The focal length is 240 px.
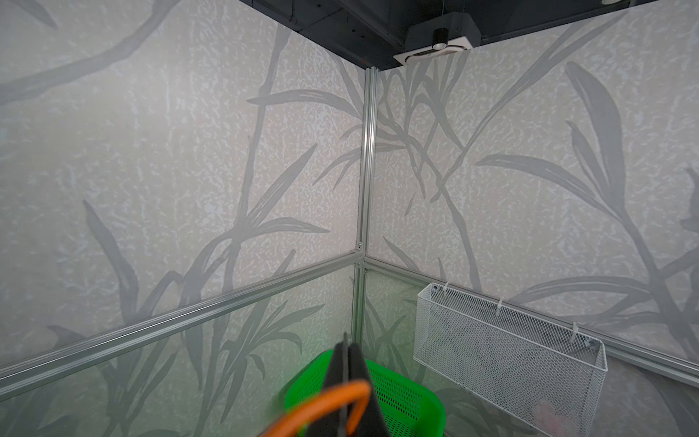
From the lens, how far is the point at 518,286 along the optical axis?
1.903 ft

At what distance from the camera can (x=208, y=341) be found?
0.528 m

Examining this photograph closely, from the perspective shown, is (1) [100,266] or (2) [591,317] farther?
(2) [591,317]

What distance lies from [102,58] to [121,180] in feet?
0.528

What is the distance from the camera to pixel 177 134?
42.7 centimetres

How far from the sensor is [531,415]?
0.499 meters

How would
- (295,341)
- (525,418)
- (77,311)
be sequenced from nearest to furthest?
1. (77,311)
2. (525,418)
3. (295,341)

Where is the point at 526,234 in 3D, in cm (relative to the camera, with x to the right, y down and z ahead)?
(40.9, 3.7, 56.1)

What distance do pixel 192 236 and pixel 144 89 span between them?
0.239 m

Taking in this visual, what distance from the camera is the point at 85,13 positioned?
0.327 m

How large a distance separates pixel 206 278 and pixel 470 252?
0.629 m

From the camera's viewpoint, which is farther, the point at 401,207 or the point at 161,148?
the point at 401,207

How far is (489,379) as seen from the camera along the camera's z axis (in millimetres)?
551

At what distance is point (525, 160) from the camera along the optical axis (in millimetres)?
550

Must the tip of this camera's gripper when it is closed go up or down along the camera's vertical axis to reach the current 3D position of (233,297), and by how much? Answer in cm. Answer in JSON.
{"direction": "down", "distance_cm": 10.6}

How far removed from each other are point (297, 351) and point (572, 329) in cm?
66.9

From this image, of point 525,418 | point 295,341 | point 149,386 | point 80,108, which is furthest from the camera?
point 295,341

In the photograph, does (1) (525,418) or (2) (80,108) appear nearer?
(2) (80,108)

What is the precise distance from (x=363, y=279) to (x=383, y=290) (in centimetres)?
8.3

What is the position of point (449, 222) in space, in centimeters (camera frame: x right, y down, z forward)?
(27.6, 1.4, 67.3)

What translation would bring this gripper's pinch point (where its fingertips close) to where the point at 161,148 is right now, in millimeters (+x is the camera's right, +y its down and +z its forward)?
(-316, -160, 320)

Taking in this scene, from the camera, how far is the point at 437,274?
27.97 inches

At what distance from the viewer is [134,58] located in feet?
1.218

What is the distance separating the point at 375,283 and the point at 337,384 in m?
0.805

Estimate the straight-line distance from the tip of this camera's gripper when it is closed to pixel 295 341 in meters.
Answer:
0.704

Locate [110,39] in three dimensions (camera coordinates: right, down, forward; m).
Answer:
(-0.339, -0.237, 0.349)

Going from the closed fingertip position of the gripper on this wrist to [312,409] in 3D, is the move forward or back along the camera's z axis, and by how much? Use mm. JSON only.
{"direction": "back", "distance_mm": 31}
